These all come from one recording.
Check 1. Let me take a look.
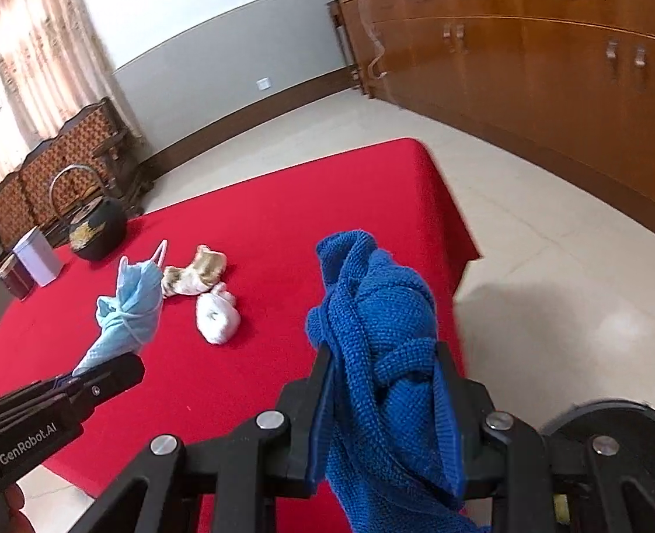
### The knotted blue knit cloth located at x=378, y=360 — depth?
110 mm

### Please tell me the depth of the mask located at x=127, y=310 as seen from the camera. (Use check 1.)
171 mm

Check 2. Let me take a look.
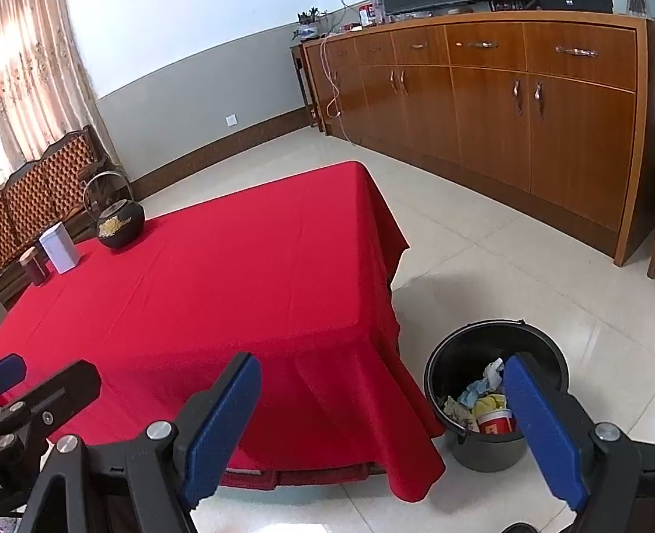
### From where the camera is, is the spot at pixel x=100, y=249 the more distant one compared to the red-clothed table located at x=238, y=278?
Yes

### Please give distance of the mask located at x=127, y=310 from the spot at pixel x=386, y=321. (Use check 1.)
139 mm

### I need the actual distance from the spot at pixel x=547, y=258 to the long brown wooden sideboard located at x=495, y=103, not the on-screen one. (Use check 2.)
584 mm

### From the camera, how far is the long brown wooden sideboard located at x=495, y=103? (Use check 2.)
1084 mm

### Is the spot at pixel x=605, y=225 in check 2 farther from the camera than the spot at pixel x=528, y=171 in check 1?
No

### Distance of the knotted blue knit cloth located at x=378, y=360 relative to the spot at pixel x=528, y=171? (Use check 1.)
1286 mm

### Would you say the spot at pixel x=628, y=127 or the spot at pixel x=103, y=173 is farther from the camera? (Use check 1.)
The spot at pixel x=103, y=173

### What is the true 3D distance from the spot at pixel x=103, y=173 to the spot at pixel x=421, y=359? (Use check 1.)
2850 mm

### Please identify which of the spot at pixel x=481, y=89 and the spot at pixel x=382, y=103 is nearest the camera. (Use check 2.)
The spot at pixel x=481, y=89

